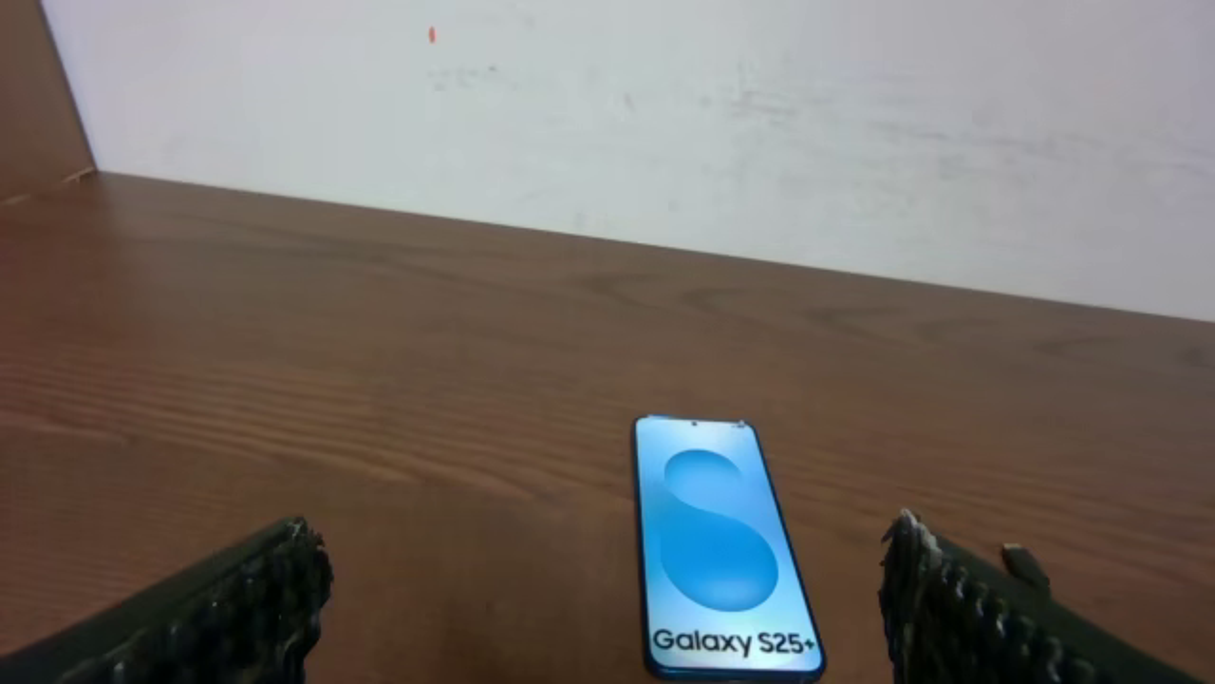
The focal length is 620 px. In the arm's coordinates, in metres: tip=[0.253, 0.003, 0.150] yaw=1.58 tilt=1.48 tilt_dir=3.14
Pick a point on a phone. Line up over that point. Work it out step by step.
Phone: pixel (731, 629)
Going straight down, the gripper lands: below the picture
Error right in the picture: about 0.068 m
Error up in the picture: about 0.094 m
Picture right, in the arm's axes = (cos(yaw), sin(yaw)) = (cos(1.58), sin(1.58)) = (-0.009, 1.000)
Picture up, in the arm's axes = (-sin(yaw), cos(yaw)) = (-1.000, -0.009)
Move = error right * picture right + error up * picture up = 0.068 * (-0.009, 1.000) + 0.094 * (-1.000, -0.009) = (-0.095, 0.067) m
New position = tip + move = (0.253, 0.003) + (-0.095, 0.067) = (0.158, 0.070) m
Length of the move = sqrt((-0.095)^2 + 0.067^2) = 0.116 m
Lined up before moving (within 0.02 m)? 0.116 >= 0.02, so no
